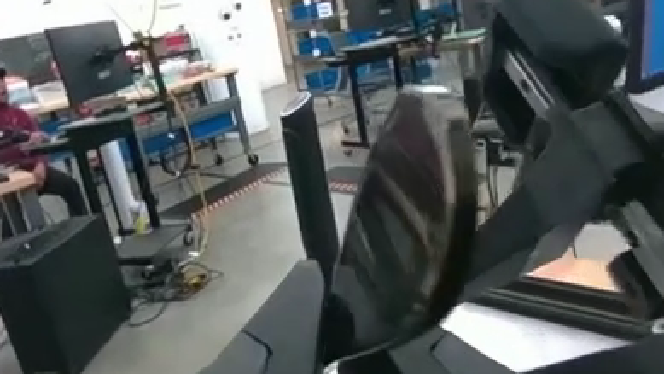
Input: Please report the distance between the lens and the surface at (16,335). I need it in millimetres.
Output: Measured from the camera, the surface at (16,335) is 2287 millimetres away.
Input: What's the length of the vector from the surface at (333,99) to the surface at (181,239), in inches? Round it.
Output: The actual distance between the surface at (333,99) and the surface at (181,239) is close to 112 inches.
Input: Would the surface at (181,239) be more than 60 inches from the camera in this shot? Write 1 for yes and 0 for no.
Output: 1
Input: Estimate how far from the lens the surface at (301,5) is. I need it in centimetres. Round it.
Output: From where the picture was taken, the surface at (301,5) is about 578 centimetres away.
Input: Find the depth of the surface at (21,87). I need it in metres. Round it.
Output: The surface at (21,87) is at a depth of 4.40 metres.
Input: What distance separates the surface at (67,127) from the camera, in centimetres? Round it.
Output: The surface at (67,127) has a depth from the camera of 309 centimetres.
